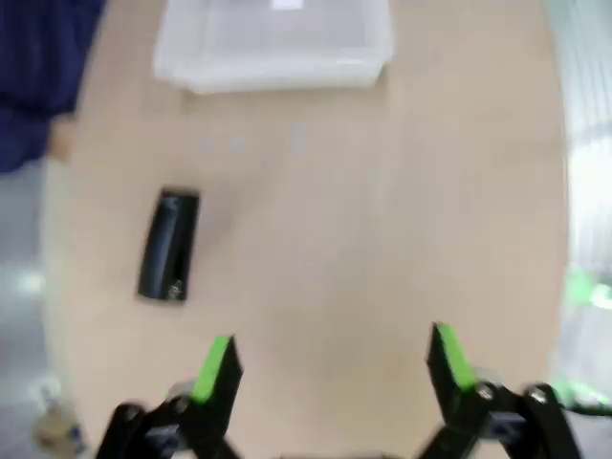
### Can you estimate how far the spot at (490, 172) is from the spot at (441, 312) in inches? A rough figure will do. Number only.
6

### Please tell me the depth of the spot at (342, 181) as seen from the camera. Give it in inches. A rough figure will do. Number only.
13

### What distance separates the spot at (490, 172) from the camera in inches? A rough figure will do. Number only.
12

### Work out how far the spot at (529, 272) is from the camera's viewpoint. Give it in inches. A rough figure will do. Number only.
12

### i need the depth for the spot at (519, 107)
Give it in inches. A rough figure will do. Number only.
12

